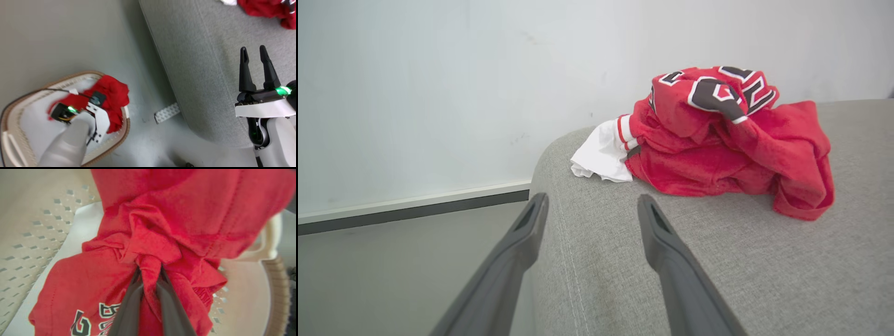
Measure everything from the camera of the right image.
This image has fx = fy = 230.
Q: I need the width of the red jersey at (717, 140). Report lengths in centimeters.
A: 9.3 cm
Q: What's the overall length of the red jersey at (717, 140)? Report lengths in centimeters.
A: 14.8 cm
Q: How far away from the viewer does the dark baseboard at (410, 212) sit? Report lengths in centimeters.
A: 60.9 cm
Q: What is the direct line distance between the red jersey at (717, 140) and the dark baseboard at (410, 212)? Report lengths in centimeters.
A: 74.7 cm
